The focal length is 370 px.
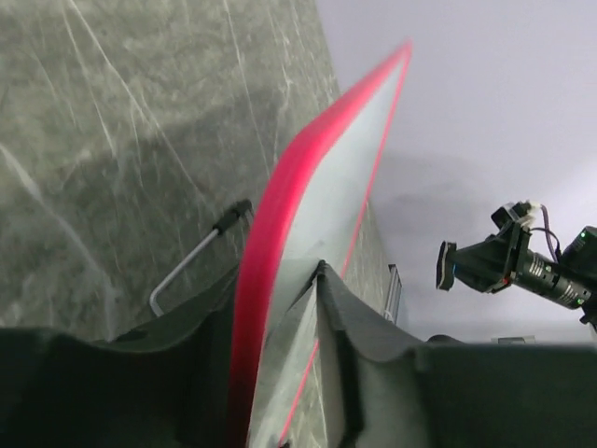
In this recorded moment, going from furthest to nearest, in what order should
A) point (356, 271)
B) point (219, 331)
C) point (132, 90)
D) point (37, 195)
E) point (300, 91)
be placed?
point (356, 271) > point (300, 91) > point (132, 90) > point (37, 195) > point (219, 331)

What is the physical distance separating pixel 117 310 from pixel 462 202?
773 millimetres

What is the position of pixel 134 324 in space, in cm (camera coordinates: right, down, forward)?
(-10.3, 6.2, 23.1)

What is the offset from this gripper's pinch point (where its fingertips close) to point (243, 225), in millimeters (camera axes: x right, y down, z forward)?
(-46, -19, 207)

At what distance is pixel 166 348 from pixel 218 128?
30.6cm

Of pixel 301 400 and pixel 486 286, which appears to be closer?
pixel 301 400

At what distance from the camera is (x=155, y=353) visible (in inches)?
2.21

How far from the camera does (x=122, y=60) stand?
252mm

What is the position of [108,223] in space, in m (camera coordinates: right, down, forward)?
(-0.116, -0.002, 0.224)

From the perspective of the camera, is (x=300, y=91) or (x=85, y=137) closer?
(x=85, y=137)

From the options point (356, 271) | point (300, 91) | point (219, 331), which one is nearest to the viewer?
point (219, 331)

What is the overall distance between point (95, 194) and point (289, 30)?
432mm

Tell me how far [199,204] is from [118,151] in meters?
0.080

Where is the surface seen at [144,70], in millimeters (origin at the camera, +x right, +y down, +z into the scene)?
(-113, -115, 268)

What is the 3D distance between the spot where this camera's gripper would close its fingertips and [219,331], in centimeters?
5.5

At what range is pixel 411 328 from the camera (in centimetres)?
103.9

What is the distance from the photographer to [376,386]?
5.0 cm

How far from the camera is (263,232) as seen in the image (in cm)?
9.0

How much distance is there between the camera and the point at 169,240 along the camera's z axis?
0.267 metres

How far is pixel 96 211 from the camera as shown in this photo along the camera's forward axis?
0.218 m

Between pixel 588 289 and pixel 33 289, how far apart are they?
0.648 meters

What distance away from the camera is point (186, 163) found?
295 mm

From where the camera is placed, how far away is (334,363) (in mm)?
82

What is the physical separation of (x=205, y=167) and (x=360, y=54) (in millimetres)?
557

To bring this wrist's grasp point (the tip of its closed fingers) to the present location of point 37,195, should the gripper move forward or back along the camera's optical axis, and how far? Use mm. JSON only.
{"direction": "forward", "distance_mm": 40}

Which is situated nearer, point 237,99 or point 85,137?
point 85,137

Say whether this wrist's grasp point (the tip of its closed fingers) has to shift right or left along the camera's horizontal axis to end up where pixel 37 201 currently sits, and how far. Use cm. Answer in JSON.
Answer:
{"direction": "left", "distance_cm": 13.0}
